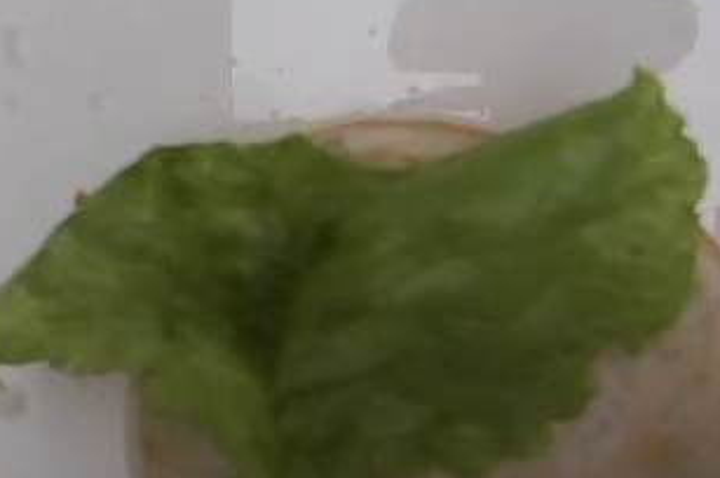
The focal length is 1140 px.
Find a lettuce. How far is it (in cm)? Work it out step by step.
Position in the image: (364, 326)
Opposite edges: (120, 173), (539, 449)
Size in the image = sqrt((539 - 120)**2 + (449 - 173)**2) = 502 px
Actual size ~ 6.4 cm
Distance from the camera = focal length * actual size / size in the image = 1140 * 6.4 / 502 = 14.5 cm
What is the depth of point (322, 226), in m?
0.134
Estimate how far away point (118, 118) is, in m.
0.165
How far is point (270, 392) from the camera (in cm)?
14.0
